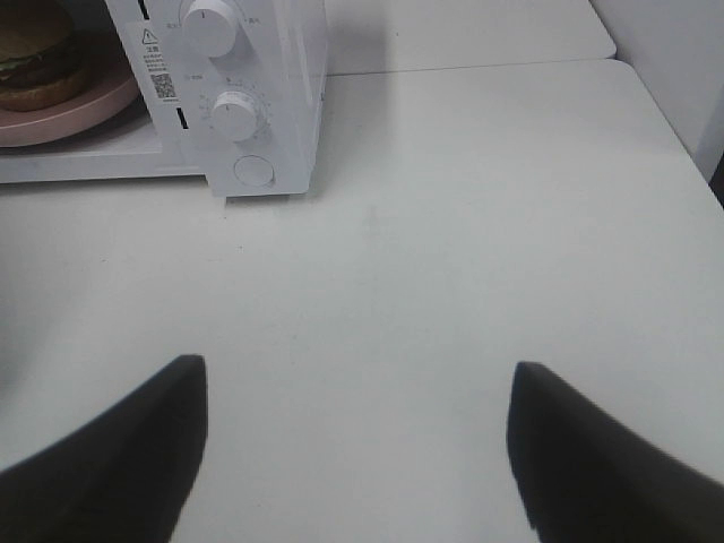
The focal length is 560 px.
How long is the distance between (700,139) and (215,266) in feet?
1.506

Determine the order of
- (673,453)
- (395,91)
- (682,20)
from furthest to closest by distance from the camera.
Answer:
(395,91)
(682,20)
(673,453)

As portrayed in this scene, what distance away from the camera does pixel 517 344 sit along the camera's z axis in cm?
41.0

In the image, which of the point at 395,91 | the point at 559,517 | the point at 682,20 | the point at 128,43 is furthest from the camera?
the point at 395,91

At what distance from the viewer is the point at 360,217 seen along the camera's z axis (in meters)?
0.517

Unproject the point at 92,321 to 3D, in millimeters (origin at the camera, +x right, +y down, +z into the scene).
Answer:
(-217, 58, 458)

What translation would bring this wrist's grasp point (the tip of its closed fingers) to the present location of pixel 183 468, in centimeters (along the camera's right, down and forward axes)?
(-3.3, 0.9, -1.6)

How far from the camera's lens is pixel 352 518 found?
337 mm

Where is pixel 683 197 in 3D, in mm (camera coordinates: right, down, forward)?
(282, -46, 501)

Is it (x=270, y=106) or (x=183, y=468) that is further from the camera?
(x=270, y=106)

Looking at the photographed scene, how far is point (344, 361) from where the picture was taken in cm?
41.2

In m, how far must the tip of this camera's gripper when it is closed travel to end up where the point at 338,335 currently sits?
0.311

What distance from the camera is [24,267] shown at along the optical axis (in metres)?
0.507

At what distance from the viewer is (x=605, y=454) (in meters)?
0.084

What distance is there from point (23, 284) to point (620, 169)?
21.49 inches

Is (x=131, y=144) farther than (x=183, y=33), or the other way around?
(x=131, y=144)

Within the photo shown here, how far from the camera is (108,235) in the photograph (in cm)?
52.6

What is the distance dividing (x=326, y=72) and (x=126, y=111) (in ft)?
0.731

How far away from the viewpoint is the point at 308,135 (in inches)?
20.20

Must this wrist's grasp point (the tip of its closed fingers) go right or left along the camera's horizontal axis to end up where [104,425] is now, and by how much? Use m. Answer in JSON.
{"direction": "left", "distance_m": 0.039}

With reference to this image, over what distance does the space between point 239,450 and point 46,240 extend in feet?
0.979

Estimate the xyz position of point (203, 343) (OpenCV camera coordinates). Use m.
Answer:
(-0.122, 0.071, 0.434)

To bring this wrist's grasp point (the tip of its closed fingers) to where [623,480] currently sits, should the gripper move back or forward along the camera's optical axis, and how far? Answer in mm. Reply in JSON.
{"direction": "back", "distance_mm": 42}

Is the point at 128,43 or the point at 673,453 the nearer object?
the point at 673,453

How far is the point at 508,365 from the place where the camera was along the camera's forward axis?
0.399 m

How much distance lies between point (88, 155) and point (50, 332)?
0.179 meters

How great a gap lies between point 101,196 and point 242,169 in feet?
0.554
